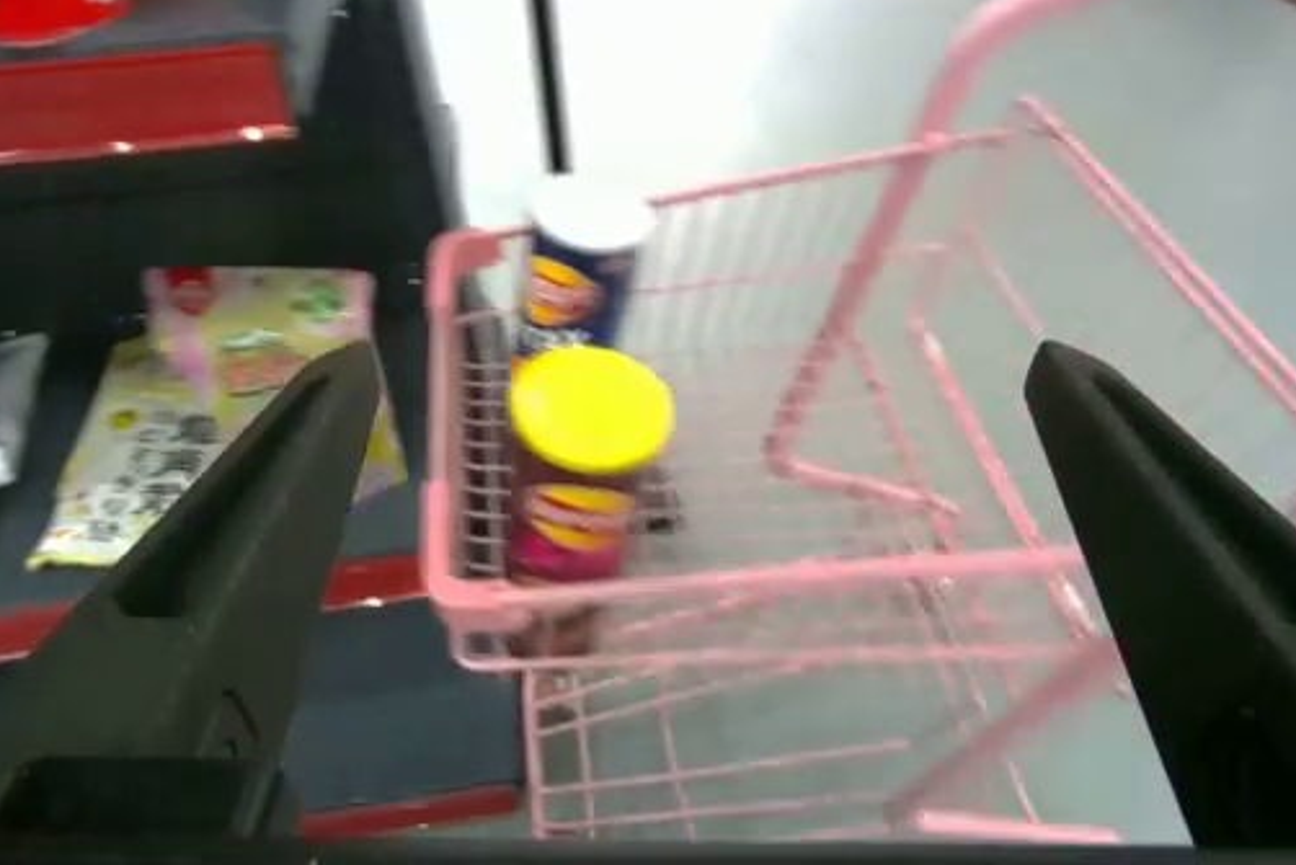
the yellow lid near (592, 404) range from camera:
35.7 cm
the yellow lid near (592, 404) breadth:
6.8 cm
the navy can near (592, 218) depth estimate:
47.6 cm
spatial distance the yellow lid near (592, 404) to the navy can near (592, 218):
15.9 cm
